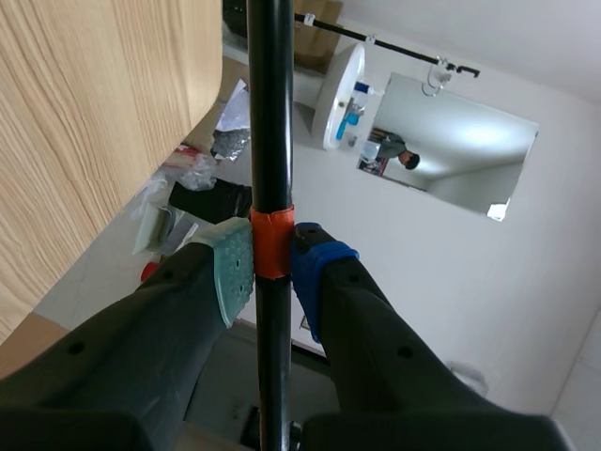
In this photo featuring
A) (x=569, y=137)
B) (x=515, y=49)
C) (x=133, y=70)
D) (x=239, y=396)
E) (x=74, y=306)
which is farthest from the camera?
(x=239, y=396)

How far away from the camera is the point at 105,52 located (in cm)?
25.1

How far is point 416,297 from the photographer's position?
2.228 m

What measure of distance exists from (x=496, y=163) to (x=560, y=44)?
2.160ft

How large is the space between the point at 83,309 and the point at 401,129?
193.2cm

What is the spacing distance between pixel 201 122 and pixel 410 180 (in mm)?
1236

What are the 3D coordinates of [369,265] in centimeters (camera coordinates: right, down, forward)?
(38.5, 25.6, 225.1)

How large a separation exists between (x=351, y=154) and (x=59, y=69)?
2.073 metres

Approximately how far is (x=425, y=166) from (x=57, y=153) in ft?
7.051

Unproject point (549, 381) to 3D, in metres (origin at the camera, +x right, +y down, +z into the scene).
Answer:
(1.449, 0.943, 2.157)

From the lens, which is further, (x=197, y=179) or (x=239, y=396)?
(x=239, y=396)

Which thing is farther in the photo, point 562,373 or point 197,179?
point 562,373

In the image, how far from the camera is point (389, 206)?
7.285ft

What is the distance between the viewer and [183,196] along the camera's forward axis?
2.075m

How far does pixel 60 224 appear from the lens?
10.77 inches

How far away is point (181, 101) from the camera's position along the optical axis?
37.2cm

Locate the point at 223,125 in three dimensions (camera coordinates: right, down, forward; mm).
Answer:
(-410, -488, 1824)

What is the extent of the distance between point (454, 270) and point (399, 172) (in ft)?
2.207

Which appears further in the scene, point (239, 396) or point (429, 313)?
point (239, 396)

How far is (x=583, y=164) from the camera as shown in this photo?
2.076 meters

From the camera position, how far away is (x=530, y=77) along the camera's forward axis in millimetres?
2050

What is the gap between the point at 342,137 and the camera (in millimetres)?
2222

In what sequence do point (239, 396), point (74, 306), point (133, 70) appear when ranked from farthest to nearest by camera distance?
point (239, 396), point (74, 306), point (133, 70)
